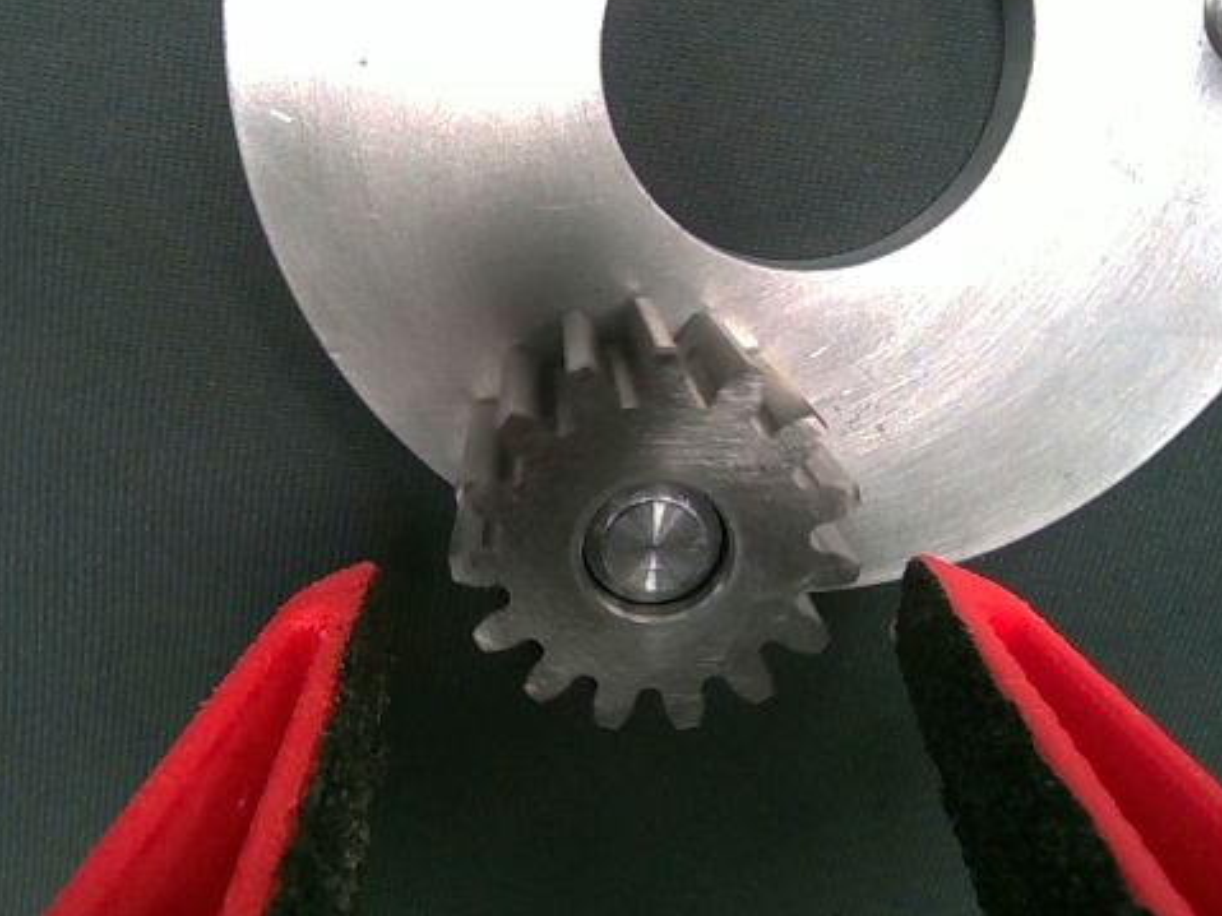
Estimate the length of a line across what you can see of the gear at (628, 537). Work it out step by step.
Real size ≈ 3.8 cm
Edges: (525, 641), (785, 382)
Size in the image = √((785 - 525)² + (641 - 382)²) = 367 px
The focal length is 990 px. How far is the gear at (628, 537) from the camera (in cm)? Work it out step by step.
Distance from the camera = focal length · real size / size in the image = 990 · 3.8 / 367 = 10.3 cm
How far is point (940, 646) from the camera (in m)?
0.086
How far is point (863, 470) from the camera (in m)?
0.126
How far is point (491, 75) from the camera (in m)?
0.112
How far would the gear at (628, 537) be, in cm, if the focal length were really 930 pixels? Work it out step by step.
Distance from the camera = focal length · real size / size in the image = 930 · 3.8 / 367 = 9.6 cm
